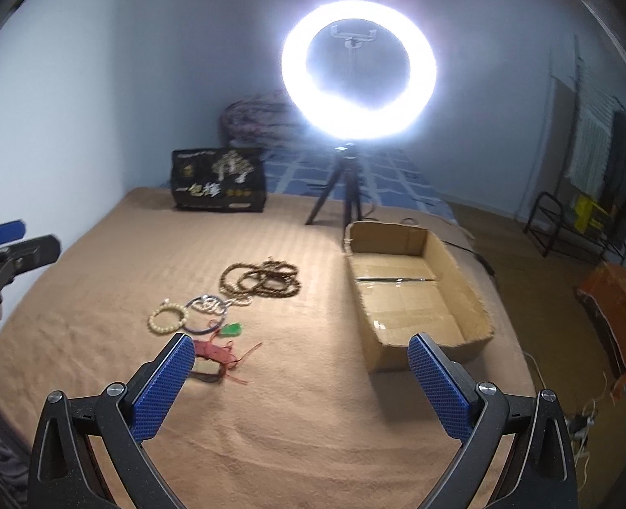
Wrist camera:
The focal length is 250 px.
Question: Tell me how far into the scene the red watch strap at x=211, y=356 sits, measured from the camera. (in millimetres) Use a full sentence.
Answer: The red watch strap at x=211, y=356 lies at roughly 228 millimetres from the camera.

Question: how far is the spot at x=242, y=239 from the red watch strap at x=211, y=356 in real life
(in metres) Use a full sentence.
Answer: Going straight from the red watch strap at x=211, y=356 to the spot at x=242, y=239 covers 0.292 metres.

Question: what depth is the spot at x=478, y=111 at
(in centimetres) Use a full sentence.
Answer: The spot at x=478, y=111 lies at roughly 125.2 centimetres from the camera.

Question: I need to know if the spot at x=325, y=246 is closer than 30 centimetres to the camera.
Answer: No

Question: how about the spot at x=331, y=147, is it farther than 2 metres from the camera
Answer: No

